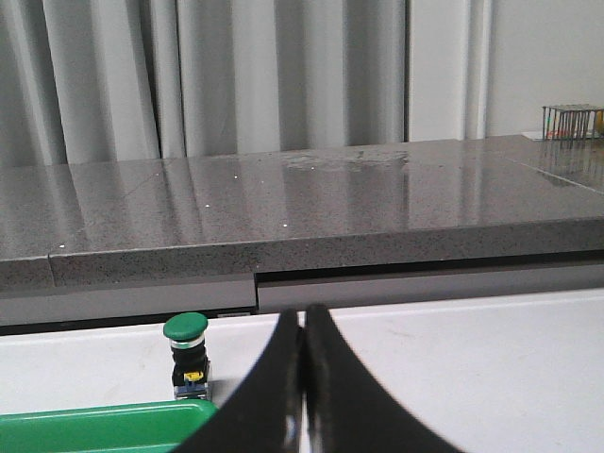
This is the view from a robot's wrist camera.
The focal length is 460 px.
- How far do I shift left or right to line up with the green button at (185,326)? Tell me briefly.
- Roughly 103 mm to the left.
- Project the fingertip-to-green button at (185,326) vector onto the approach axis: how long is it? Tell me briefly.
- About 244 mm along the axis.
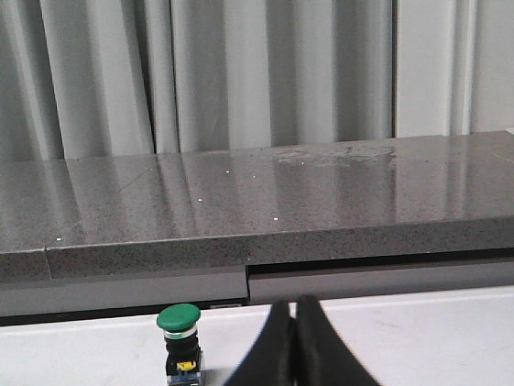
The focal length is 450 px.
- How far do I shift left or right to line up with the green button at (178,316)? Tell me briefly.
- Roughly 104 mm to the left.
- Project the fingertip-to-green button at (178,316) vector onto the approach axis: how long is it? Tell me briefly.
- About 243 mm along the axis.
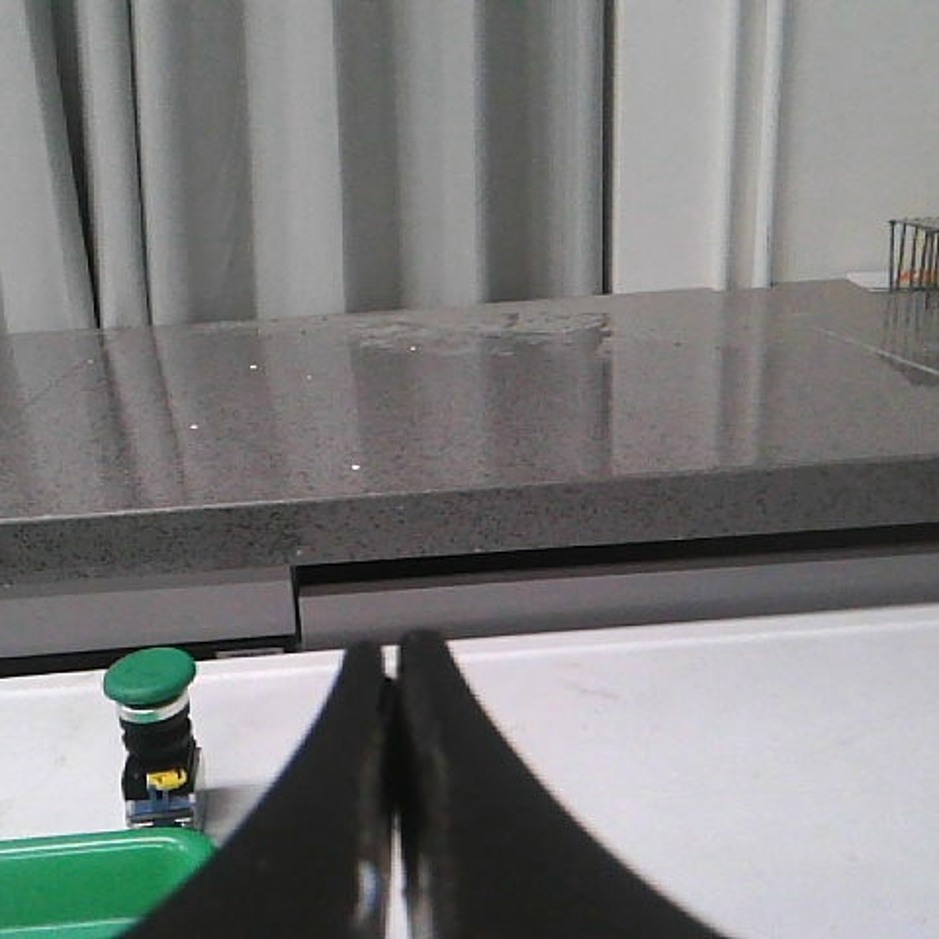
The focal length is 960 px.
- How far do I shift left or right to line up with the green button at (149,675)? Tell me briefly.
- Roughly 102 mm to the left.
- Project the fingertip-to-green button at (149,675) vector onto the approach axis: how long is it? Tell me briefly.
- About 242 mm along the axis.
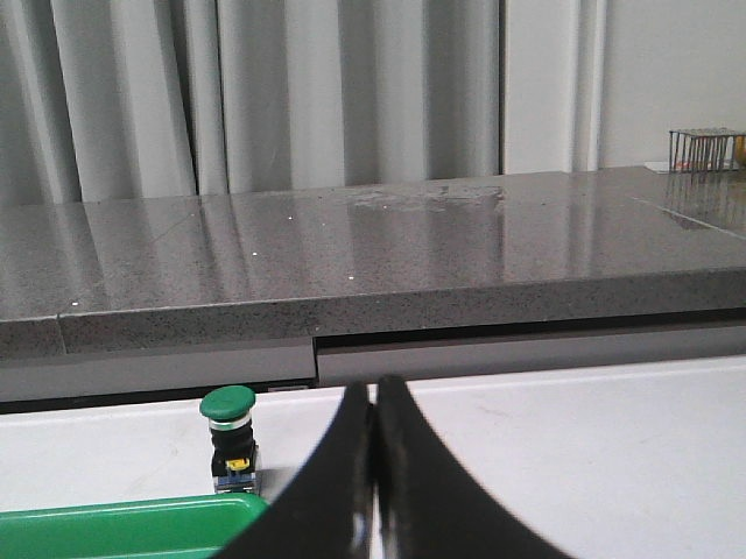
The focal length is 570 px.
- How far do I shift left or right to line up with the green button at (229,402)? Tell me briefly.
- Roughly 102 mm to the left.
- Project the fingertip-to-green button at (229,402) vector onto the approach axis: how long is it? Tell me briefly.
- About 243 mm along the axis.
